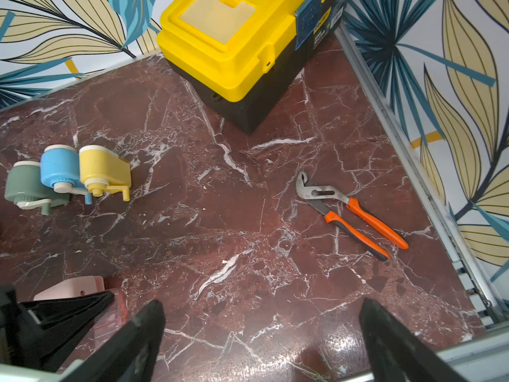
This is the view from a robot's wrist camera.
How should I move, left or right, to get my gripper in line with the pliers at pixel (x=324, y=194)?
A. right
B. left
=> A. right
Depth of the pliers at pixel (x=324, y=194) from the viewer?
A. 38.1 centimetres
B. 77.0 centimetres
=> A. 38.1 centimetres
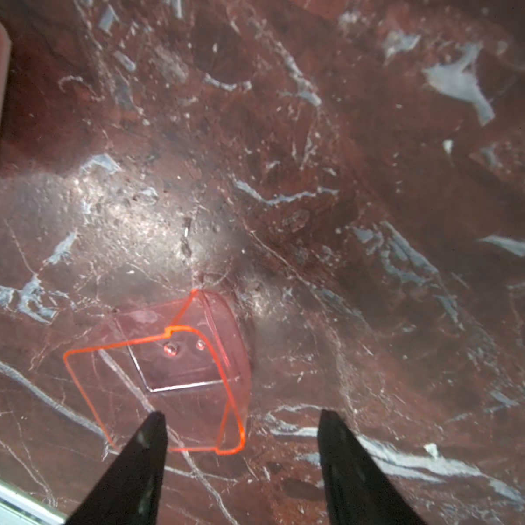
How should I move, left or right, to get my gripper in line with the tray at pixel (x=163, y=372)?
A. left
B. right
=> A. left
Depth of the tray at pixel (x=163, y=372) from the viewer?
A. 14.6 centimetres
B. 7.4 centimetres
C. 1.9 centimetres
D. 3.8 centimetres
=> A. 14.6 centimetres
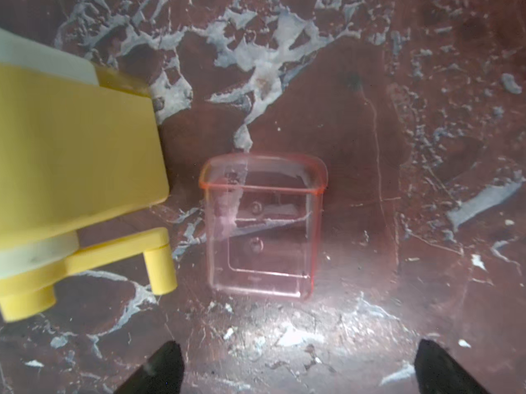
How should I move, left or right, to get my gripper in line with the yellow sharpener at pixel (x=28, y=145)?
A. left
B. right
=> A. left
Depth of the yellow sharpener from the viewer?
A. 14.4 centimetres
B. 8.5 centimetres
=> B. 8.5 centimetres
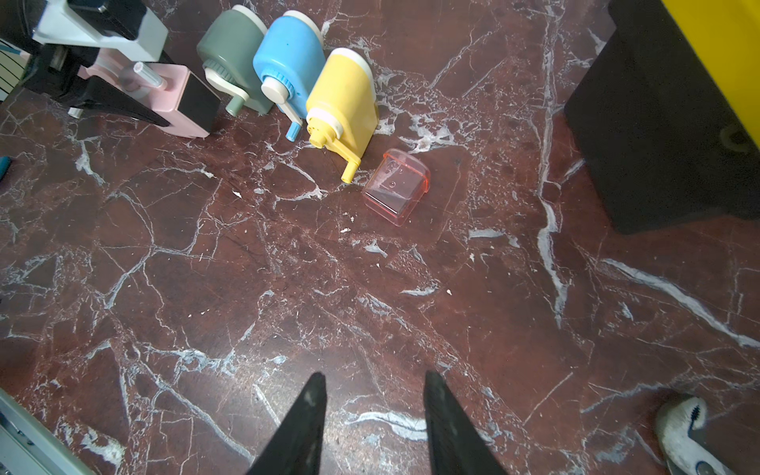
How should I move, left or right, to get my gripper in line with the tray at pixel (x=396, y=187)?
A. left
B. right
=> B. right
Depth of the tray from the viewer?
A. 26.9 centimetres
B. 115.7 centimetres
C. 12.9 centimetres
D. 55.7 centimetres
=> A. 26.9 centimetres
